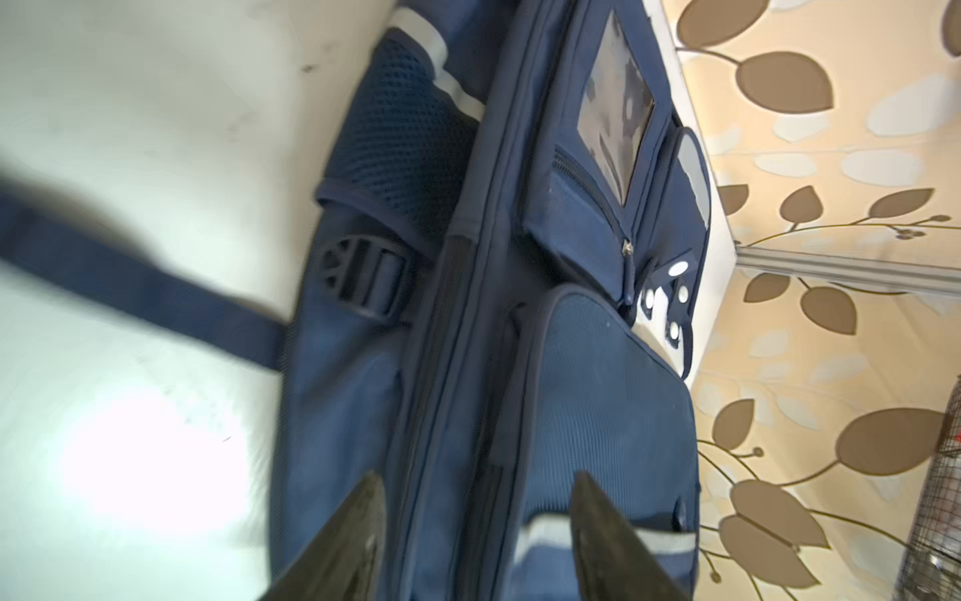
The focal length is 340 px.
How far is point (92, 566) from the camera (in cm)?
14.2
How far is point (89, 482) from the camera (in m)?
0.136
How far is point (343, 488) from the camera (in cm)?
16.2
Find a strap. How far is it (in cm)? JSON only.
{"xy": [191, 303], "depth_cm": 14.4}
